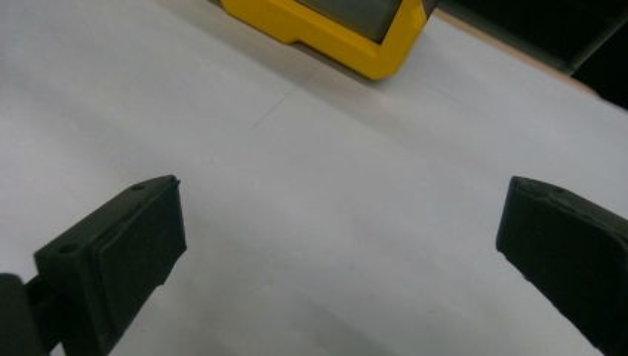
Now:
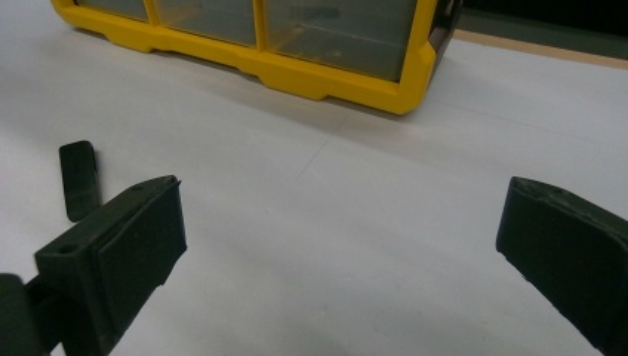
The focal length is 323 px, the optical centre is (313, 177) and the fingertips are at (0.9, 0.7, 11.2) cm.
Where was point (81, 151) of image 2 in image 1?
out of view
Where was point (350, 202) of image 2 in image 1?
[309, 165]
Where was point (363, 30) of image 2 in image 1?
out of view
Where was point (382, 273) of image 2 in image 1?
[337, 250]
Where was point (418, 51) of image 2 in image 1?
[411, 12]
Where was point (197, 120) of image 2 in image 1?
[135, 33]
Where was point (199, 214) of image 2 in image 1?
[126, 151]
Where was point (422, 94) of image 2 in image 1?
[402, 62]
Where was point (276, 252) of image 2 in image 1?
[219, 212]
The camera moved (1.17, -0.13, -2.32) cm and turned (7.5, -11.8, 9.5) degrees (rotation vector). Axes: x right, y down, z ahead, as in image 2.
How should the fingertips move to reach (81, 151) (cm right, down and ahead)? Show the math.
Match in image 1: out of view, so can't triangulate
Depth ≈ 19.7 cm
Right of the camera ≈ -14.3 cm
Down from the camera ≈ -1.6 cm
From the fingertips = (right, down, depth) - fingertips = (-14.3, -1.6, 19.7) - (0.9, 0.7, 11.2) = (-15.2, -2.3, 8.5) cm
Between the fingers? no
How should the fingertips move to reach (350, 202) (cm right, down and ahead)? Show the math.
Match in image 1: (309, 165)
Lens distortion: small
Corrected for the turn = (309, 165) rotated by (-7.5, 11.8, -9.5) degrees = (378, 203)
Disparity in x = 378 - 350 = 28 px
Pixels from centre = 378 - 313 = 65 px
Depth = (focal length × move right - pixels from centre × move ahead) / disparity = (323 × 1.17 - 65 × (-2.32)) / 28 = (377.91 - (-150.8)) / 28 = 528.71 / 28 = 18.9 cm
Right of the camera = (x - centre x) × depth / focal length = (350 - 313) × 18.9 / 323 = 2.2 cm
Down from the camera = (y - centre y) × depth / focal length = (202 - 177) × 18.9 / 323 = 1.5 cm
From the fingertips = (right, down, depth) - fingertips = (2.2, 1.5, 18.9) - (0.9, 0.7, 11.2) = (1.3, 0.8, 7.7) cm
Between the fingers? no
